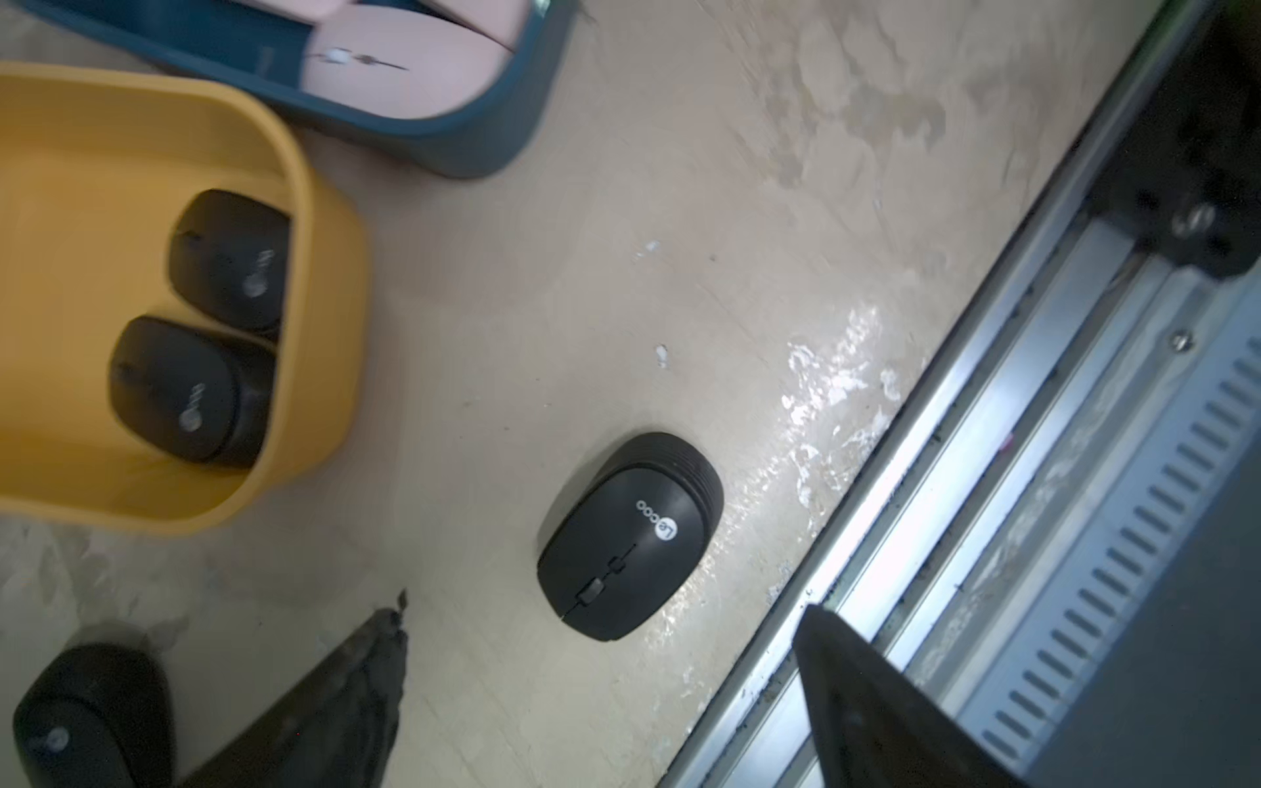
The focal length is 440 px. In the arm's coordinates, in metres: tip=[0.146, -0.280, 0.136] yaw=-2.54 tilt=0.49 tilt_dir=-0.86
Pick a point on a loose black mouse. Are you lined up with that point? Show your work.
Loose black mouse: at (632, 540)
Where the gripper would land: (625, 510)
Gap right in the image ≈ 0.003 m
Gap up in the image ≈ -0.013 m
Image right, in the arm's axes = (cos(yaw), sin(yaw)) = (cos(-2.54), sin(-2.54)) = (-0.824, -0.566)
Image up, in the arm's axes = (-sin(yaw), cos(yaw)) = (0.566, -0.824)
Move = gap right × image right + gap up × image up = 0.003 × (-0.824, -0.566) + (-0.013) × (0.566, -0.824) = (-0.010, 0.009) m
Target = tip + move = (0.146, -0.280) + (-0.010, 0.009) = (0.136, -0.271) m
Distance to move = √((-0.010)² + 0.009²) = 0.013 m
Lined up (within 0.02 m)? 0.013 < 0.02, so yes
